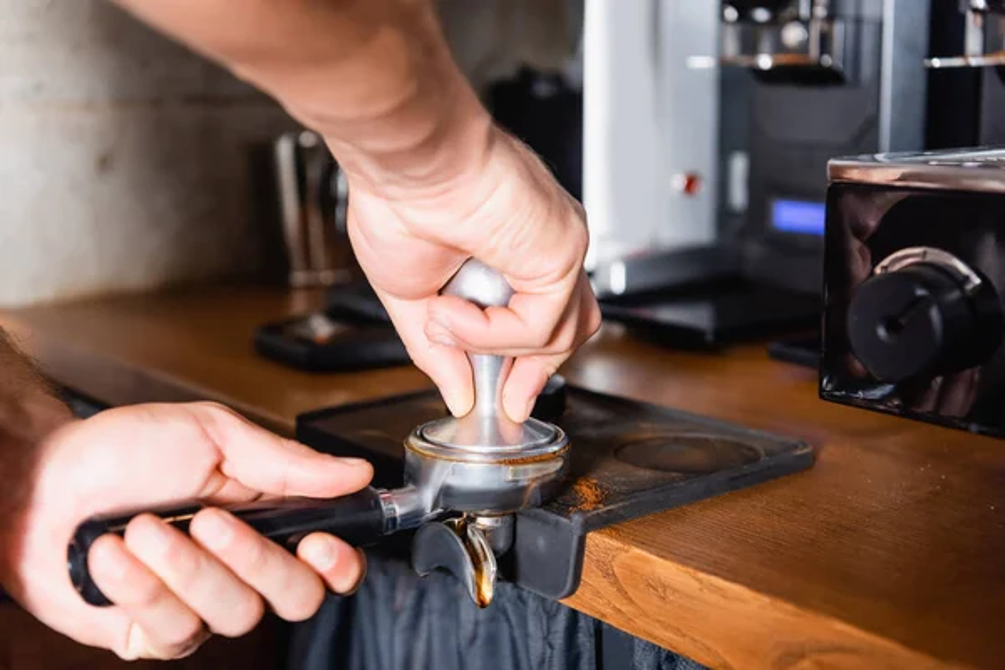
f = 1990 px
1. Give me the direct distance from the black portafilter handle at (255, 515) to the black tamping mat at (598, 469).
~17.3 cm
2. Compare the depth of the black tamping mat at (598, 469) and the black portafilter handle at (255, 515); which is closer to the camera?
the black portafilter handle
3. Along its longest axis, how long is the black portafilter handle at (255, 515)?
~11.2 cm
